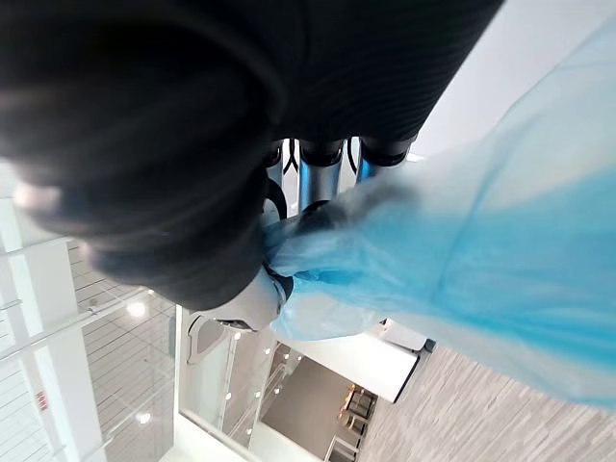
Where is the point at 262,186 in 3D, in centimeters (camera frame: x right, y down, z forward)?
(-0.9, -1.4, 7.1)

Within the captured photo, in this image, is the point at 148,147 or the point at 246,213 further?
the point at 246,213

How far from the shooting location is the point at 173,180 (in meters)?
0.05

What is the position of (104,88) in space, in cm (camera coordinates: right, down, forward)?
(-2.5, -2.0, 3.8)

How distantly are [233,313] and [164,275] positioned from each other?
0.04 metres

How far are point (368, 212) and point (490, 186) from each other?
65 millimetres

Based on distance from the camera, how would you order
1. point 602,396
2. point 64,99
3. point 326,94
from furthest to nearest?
point 602,396 → point 326,94 → point 64,99

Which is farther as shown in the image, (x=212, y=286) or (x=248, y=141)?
(x=212, y=286)

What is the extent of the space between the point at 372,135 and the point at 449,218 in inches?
2.04

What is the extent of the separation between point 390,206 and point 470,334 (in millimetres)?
66

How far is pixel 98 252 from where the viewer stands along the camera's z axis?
0.06 m

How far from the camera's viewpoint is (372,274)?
9.8cm

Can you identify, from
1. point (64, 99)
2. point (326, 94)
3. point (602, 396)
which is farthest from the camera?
point (602, 396)

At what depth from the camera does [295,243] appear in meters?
0.11

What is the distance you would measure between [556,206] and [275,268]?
5.56 inches

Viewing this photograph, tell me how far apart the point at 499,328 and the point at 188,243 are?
0.433 feet

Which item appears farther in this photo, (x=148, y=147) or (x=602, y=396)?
(x=602, y=396)

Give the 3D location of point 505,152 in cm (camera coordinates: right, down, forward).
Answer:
(12.3, -5.4, 17.2)

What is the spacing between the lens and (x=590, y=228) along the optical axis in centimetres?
13.2

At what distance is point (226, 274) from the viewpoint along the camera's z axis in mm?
79

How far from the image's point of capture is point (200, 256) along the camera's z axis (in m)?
0.07

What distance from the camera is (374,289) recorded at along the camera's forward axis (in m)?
0.10

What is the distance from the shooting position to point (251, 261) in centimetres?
8.4
